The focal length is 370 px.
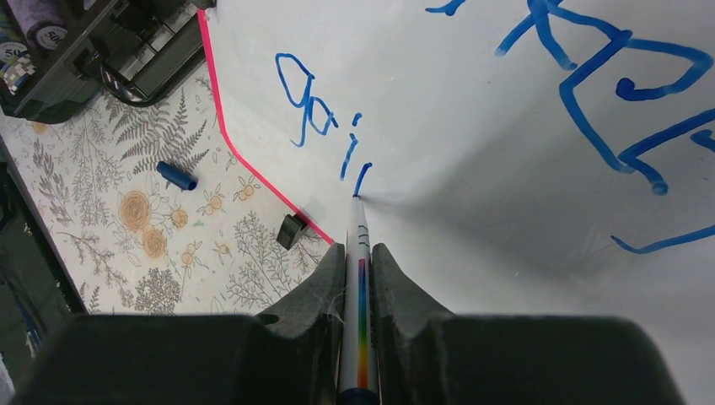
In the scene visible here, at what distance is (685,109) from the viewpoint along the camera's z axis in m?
0.083

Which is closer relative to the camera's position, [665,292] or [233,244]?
[665,292]

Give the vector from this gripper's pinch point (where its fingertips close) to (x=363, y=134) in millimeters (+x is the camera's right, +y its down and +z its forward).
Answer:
(2, -51, 16)

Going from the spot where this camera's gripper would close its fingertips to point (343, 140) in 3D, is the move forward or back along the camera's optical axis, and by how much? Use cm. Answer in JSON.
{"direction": "forward", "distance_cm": 3.0}

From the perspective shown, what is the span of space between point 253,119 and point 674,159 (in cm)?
20.9

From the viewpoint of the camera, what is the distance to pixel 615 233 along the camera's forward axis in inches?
4.40

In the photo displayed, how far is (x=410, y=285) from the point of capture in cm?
9.9

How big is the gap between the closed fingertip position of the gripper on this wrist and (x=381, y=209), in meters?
0.049

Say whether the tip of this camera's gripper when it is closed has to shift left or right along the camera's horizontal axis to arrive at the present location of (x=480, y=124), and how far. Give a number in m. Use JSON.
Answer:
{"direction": "right", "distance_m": 0.041}

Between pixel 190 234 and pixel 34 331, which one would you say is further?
pixel 34 331

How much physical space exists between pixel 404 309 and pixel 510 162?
0.068 metres

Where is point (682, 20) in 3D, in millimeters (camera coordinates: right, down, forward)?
(67, -38, 75)

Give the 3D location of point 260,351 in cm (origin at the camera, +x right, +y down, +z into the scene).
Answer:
(-1.0, 1.5, 3.8)

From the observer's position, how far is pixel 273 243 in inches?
12.28

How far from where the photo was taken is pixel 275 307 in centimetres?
8.6

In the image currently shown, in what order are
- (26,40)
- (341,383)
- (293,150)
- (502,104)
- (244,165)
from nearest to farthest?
(341,383), (502,104), (293,150), (244,165), (26,40)

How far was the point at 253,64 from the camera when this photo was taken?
0.635 feet

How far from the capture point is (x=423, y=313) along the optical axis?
0.079m

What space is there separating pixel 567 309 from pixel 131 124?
40.3 cm

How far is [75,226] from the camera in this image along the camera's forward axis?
0.387 metres

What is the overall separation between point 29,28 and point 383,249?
388mm

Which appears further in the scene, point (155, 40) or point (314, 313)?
point (155, 40)

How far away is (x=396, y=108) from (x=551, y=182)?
0.203 feet

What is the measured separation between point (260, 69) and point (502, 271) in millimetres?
156

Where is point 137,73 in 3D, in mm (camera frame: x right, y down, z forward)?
(-205, -122, 331)

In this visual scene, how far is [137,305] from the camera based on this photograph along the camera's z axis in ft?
1.172

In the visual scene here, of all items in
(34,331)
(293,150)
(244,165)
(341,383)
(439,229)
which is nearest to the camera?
(341,383)
